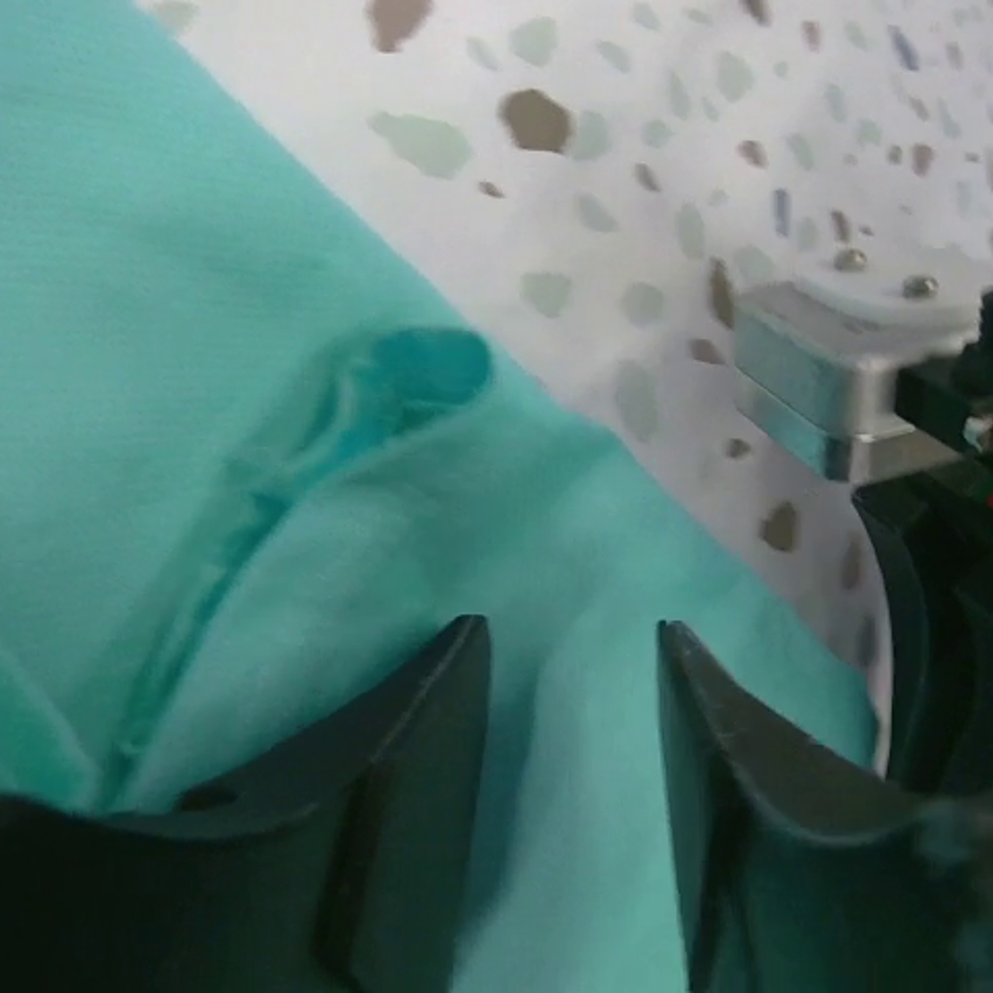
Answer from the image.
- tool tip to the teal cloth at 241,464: 0.063 m
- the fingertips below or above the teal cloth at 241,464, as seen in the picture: below
